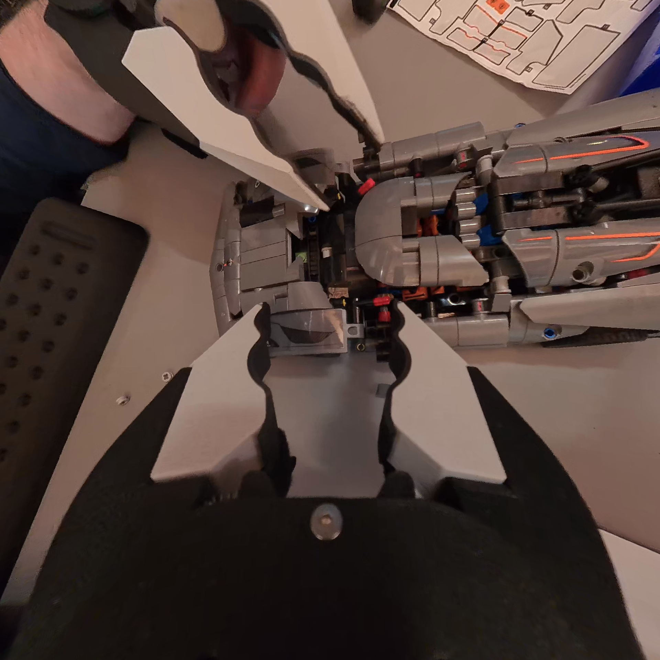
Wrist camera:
Question: What's the camera depth reading for pixel (430,19), in inches? Round it. Return JSON.
Answer: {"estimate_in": 9}

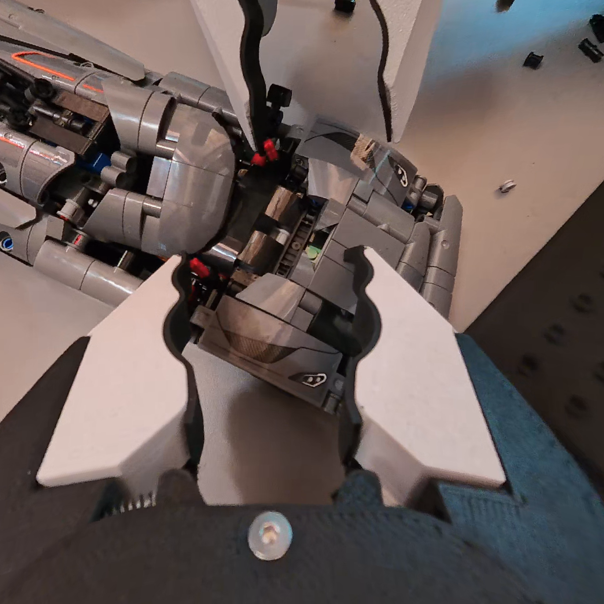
Question: What's the camera depth reading for pixel (345,31), in inches? Round it. Return JSON.
Answer: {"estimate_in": 10}

